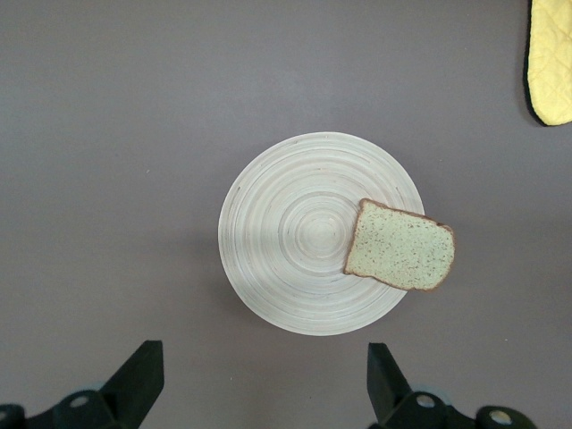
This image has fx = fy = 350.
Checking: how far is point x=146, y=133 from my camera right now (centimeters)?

50.3

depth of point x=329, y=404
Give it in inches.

22.9

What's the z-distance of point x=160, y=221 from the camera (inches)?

20.7

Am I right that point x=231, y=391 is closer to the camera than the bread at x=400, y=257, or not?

no

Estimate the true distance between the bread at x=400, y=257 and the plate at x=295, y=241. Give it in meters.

0.155

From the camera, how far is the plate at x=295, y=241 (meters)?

0.526

